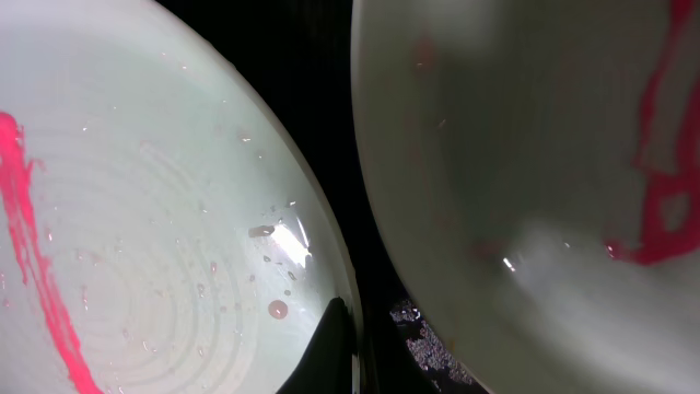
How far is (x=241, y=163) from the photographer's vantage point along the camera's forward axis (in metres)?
0.099

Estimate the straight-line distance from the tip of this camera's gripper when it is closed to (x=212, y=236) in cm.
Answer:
4.7

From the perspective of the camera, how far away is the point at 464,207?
0.091 m

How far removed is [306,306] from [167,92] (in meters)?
0.073

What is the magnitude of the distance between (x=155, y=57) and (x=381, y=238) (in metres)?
0.077

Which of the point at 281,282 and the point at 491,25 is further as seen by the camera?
the point at 281,282

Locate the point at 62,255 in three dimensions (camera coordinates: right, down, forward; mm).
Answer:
(-95, 20, 117)

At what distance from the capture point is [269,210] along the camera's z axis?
0.101m

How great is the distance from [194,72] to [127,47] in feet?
0.066

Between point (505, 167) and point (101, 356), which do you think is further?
point (101, 356)

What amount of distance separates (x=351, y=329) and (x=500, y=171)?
2.09 inches

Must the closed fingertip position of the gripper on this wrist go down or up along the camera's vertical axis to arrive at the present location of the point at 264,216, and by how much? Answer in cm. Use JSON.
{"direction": "up", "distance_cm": 2.9}

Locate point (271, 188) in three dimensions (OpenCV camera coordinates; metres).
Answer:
(-0.021, -0.002, 0.100)

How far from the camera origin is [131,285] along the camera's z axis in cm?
11.6

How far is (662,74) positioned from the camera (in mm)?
76

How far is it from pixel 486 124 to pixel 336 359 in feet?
0.207

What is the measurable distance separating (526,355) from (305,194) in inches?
2.94

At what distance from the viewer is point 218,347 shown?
0.117 metres

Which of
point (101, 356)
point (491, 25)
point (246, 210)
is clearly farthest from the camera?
point (101, 356)

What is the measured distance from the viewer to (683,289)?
0.088 meters

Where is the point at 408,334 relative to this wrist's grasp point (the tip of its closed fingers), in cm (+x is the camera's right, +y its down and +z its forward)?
(1.9, 0.6, 1.0)

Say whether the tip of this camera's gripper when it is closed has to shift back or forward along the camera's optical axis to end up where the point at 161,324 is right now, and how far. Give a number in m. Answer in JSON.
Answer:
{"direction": "forward", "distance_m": 0.024}

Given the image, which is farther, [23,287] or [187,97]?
[23,287]

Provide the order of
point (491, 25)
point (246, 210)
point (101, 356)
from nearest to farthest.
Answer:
point (491, 25) < point (246, 210) < point (101, 356)

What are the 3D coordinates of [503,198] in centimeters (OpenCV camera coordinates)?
(4.0, 0.1, 9.0)

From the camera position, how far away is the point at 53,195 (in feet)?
0.366

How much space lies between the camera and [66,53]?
0.323ft
